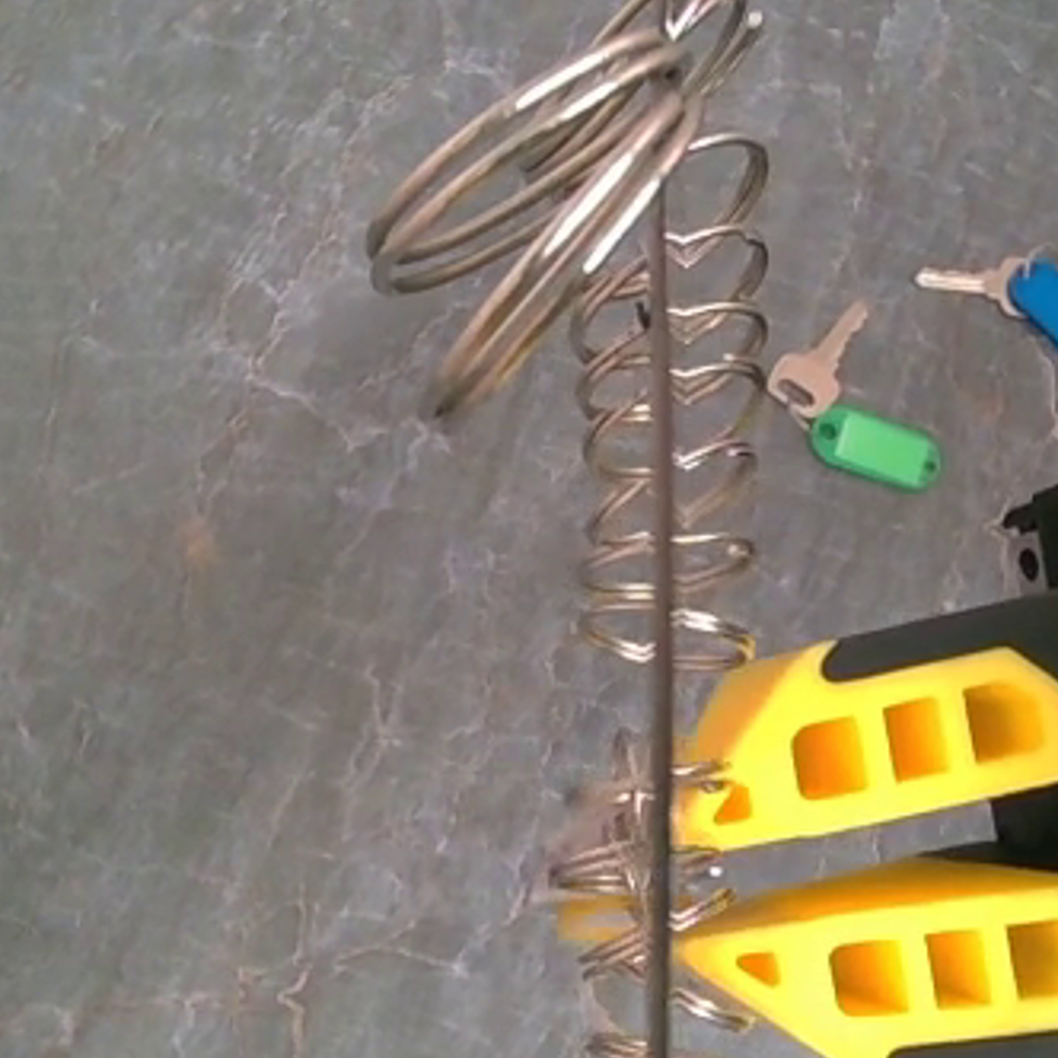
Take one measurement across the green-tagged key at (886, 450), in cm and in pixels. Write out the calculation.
Physical size ~ 4.8 cm
Edge pixels: (810, 425), (937, 468)
Size in the image = sqrt((937 - 810)**2 + (468 - 425)**2) = 134 px
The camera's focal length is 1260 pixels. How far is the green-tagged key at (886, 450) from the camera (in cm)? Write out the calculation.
Distance from the camera = focal length * physical size / size in the image = 1260 * 4.8 / 134 = 45.1 cm
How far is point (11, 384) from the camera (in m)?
0.42
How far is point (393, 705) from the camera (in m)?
0.42
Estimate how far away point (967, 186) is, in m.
0.48
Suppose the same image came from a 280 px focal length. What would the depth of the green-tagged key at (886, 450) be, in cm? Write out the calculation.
Distance from the camera = focal length * physical size / size in the image = 280 * 4.8 / 134 = 10.0 cm
